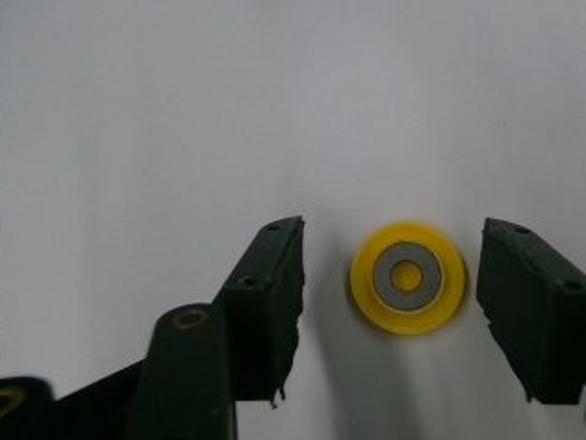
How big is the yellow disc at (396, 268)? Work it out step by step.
Real span ≈ 3.0 cm
Edges: (367, 239), (447, 319)
Span in the image = sqrt((447 - 367)^2 + (319 - 239)^2) = 113 px
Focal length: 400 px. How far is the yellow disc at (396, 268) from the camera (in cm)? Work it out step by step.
Distance from the camera = focal length * real span / span in the image = 400 * 3.0 / 113 = 10.6 cm
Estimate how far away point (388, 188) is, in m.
0.12
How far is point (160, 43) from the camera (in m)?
0.14
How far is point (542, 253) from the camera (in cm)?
7.5
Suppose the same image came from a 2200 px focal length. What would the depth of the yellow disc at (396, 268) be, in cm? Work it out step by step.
Distance from the camera = focal length * real span / span in the image = 2200 * 3.0 / 113 = 58.4 cm
